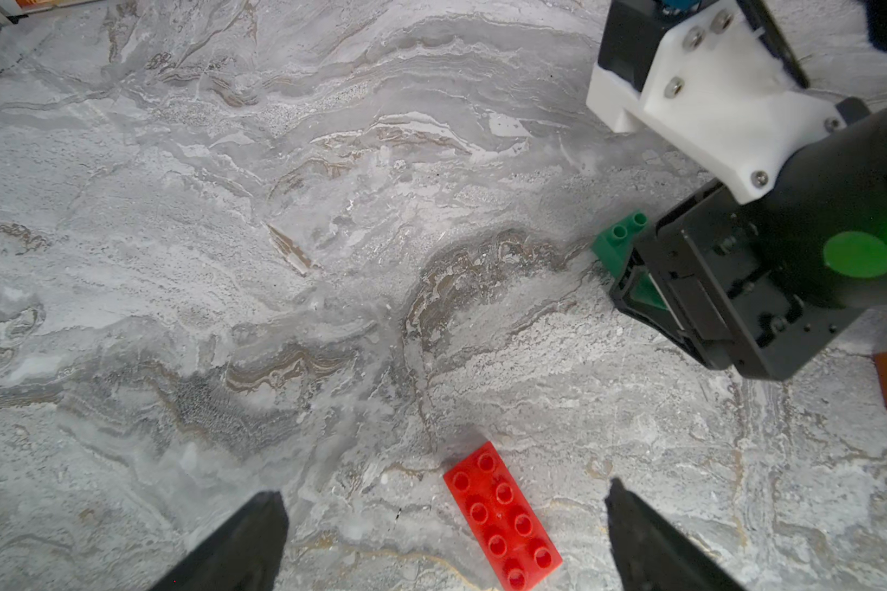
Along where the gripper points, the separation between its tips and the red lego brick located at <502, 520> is 6 cm.
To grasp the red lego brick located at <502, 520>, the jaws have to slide right.
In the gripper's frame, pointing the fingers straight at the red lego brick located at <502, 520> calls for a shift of 3 cm right and 9 cm down.
